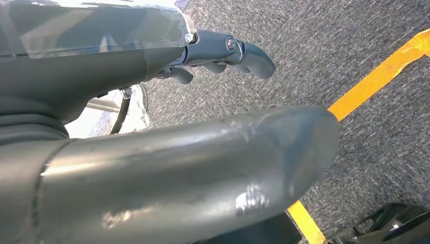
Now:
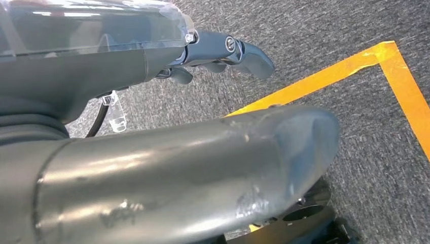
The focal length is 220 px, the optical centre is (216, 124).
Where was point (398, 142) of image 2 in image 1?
out of view
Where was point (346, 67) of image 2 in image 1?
[387, 70]
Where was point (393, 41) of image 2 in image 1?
[429, 29]
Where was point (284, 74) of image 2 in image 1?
[319, 98]
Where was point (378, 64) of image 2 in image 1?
[424, 56]
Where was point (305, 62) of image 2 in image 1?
[337, 80]
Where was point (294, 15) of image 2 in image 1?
[310, 43]
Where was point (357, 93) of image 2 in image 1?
[414, 91]
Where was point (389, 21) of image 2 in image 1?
[415, 13]
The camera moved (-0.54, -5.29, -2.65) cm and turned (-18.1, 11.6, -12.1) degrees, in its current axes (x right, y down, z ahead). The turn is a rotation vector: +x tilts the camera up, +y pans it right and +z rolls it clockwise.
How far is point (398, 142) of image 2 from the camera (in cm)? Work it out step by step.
Same point in image 1: out of view, so can't triangulate
Depth by eye ~ 39.8 cm
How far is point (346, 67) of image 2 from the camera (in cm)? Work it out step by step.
Same point in image 1: (387, 70)
Lens distortion: small
With the camera's turn undone = (387, 70) rotated by (18.1, -11.6, 12.1) degrees = (351, 35)
Disparity in y = 35 - 67 = -32 px
Pixels from centre = 35 - 124 = -89 px
Depth = (focal length * move down - pixels from centre * move ahead) / disparity = (220 * (-5.29) - (-89) * (-2.65)) / (-32) = (-1163.8 - 235.85) / (-32) = -1399.65 / (-32) = 43.7 cm
